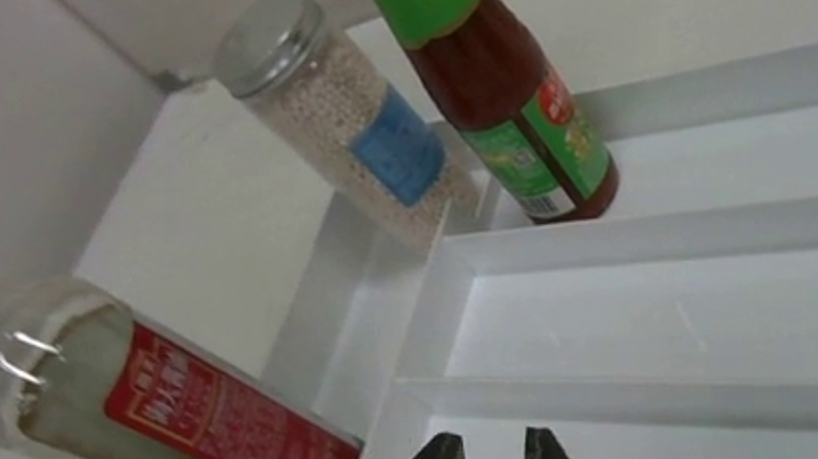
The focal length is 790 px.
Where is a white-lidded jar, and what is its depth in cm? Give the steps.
Position in the image: (291, 67)
Opposite edges: (242, 16), (441, 216)
Span in pixels = sqrt((441 - 242)^2 + (216 - 16)^2) = 282 px
Actual span ≈ 13.6 cm
Depth = focal length * actual span / span in pixels = 790 * 13.6 / 282 = 38.1 cm
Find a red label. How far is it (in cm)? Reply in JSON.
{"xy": [171, 397], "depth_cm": 28.4}
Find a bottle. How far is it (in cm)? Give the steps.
Position in the image: (484, 69)
Opposite edges: (418, 70), (508, 10)
Span in pixels = sqrt((508 - 418)^2 + (70 - 10)^2) = 108 px
Actual span ≈ 4.4 cm
Depth = focal length * actual span / span in pixels = 790 * 4.4 / 108 = 32.2 cm
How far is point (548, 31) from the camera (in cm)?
50.9
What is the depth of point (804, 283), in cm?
32.5
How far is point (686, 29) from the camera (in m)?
0.440
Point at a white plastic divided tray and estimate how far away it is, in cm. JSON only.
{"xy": [790, 357], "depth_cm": 31.3}
